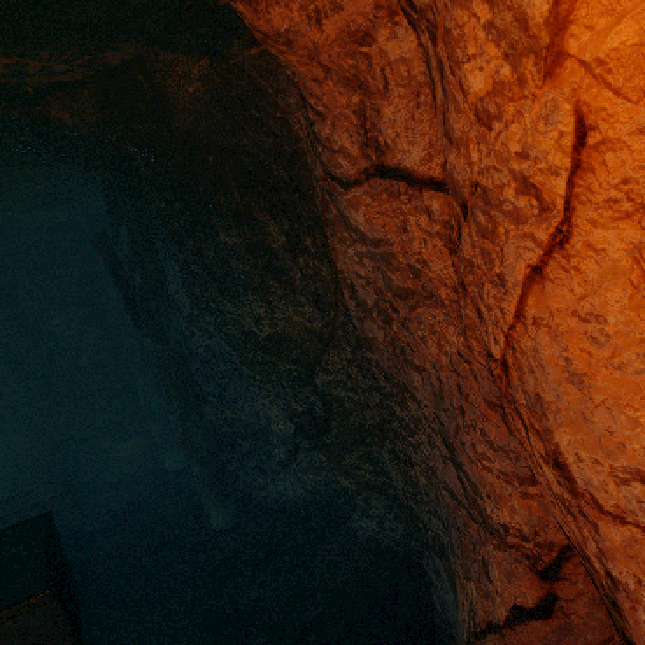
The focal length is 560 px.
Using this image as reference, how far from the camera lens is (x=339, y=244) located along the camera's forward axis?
3.60 m

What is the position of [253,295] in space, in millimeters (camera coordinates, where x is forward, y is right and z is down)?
(5006, -552, -228)

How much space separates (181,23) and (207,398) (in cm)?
554

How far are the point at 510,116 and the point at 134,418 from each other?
392 inches

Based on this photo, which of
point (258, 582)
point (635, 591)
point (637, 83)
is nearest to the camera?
point (637, 83)

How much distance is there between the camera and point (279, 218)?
4404 millimetres

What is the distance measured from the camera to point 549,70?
5.34 ft

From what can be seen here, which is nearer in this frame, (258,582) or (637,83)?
(637,83)

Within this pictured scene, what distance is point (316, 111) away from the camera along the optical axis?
3.05 meters

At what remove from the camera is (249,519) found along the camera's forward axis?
7.28m

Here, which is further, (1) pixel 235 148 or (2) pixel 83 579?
(2) pixel 83 579

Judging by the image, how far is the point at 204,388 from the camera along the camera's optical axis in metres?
8.26

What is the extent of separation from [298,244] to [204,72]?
1.28 m

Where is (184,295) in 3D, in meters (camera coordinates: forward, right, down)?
(7.97, -1.77, -0.35)

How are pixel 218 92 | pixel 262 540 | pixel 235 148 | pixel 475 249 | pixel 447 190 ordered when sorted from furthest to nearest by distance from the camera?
pixel 262 540
pixel 235 148
pixel 218 92
pixel 447 190
pixel 475 249

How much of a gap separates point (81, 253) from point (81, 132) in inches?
250

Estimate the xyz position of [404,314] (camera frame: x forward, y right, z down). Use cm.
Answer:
(315, 48, -4)

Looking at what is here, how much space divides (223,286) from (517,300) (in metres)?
3.99

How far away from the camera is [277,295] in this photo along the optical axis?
479 centimetres

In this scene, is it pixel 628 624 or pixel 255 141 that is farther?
pixel 255 141

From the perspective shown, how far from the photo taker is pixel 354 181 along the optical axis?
3.00m

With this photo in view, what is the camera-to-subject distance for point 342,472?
17.9 ft

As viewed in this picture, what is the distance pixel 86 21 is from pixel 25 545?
3.72m
